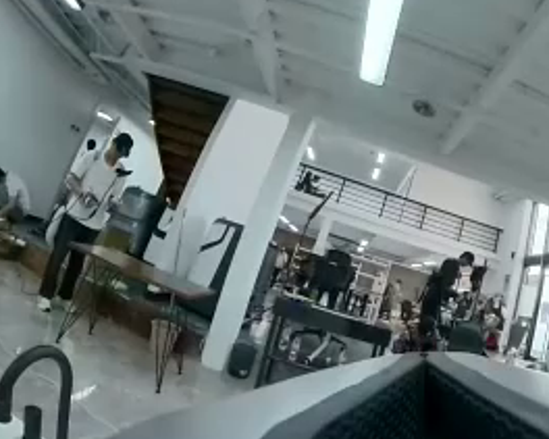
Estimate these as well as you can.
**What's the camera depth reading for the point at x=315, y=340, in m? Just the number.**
3.23

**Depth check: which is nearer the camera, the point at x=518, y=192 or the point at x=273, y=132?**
point at x=518, y=192

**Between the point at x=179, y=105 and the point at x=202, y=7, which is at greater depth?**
point at x=179, y=105

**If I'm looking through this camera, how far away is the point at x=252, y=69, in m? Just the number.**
3.45

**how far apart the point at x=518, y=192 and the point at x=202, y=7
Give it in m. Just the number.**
3.90

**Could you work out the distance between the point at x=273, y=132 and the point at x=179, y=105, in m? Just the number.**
1.45

